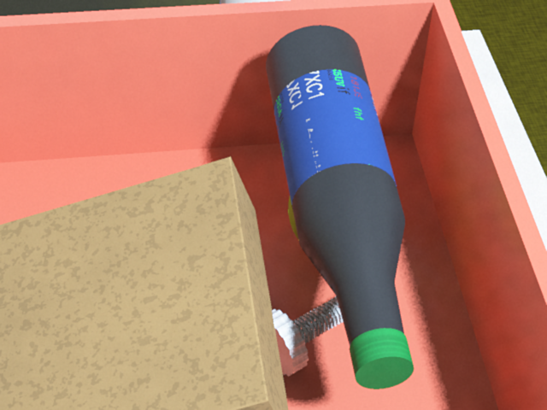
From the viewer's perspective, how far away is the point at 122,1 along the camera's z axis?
1072mm

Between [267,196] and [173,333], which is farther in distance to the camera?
[267,196]

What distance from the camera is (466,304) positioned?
0.73 metres

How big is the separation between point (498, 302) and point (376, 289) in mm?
100

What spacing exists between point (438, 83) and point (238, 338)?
0.939ft

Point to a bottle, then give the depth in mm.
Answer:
(343,191), 623 mm

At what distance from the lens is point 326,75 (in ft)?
2.23

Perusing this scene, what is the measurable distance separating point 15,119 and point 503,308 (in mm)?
346

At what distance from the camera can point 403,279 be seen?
74.5 centimetres

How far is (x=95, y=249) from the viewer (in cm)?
59.8

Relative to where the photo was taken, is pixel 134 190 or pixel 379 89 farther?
pixel 379 89

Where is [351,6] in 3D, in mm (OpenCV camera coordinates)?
(50, -128, 747)

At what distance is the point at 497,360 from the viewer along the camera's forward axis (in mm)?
676

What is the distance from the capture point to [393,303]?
59.9 centimetres

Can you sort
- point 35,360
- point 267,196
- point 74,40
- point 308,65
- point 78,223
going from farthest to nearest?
point 267,196 → point 74,40 → point 308,65 → point 78,223 → point 35,360

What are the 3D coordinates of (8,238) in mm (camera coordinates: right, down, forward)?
(-141, 18, 620)

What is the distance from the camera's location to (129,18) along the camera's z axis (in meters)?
0.73

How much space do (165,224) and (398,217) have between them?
0.13m
